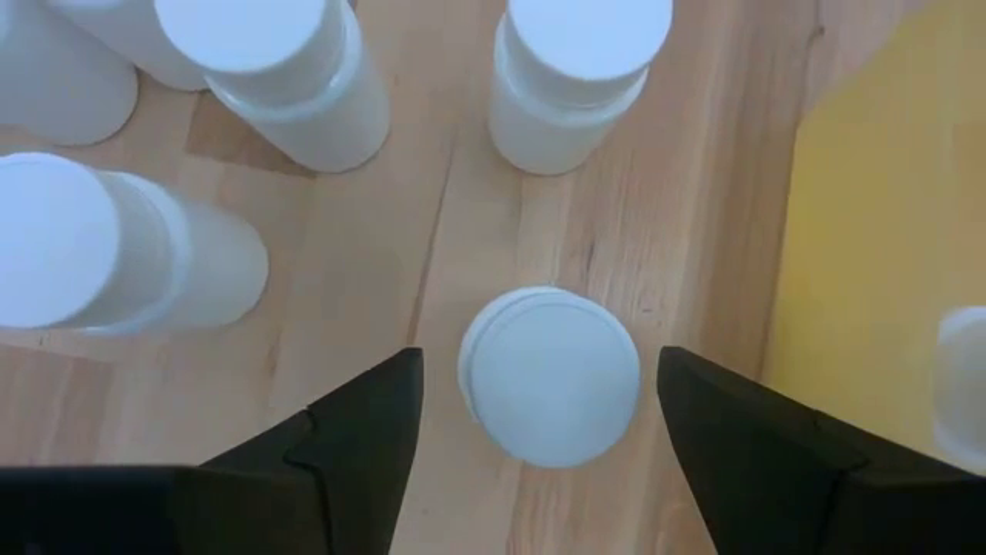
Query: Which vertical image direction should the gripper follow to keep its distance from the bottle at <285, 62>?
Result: down
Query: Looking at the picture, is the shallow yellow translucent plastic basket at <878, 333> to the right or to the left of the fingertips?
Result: right
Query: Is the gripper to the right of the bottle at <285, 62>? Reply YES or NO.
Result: YES
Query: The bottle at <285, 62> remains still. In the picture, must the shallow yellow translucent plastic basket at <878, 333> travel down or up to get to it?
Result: up
